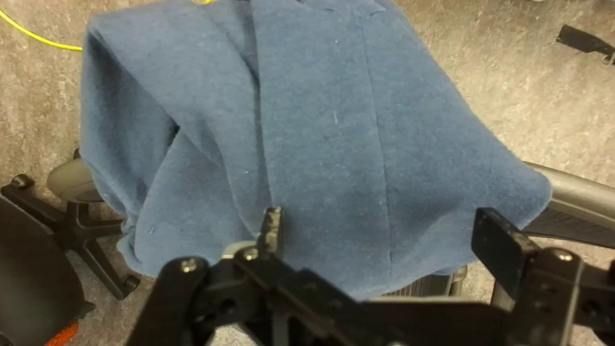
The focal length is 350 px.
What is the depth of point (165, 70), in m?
0.163
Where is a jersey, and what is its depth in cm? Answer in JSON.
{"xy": [326, 119], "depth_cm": 15.8}
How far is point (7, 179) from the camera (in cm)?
132.3
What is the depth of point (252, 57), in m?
0.161
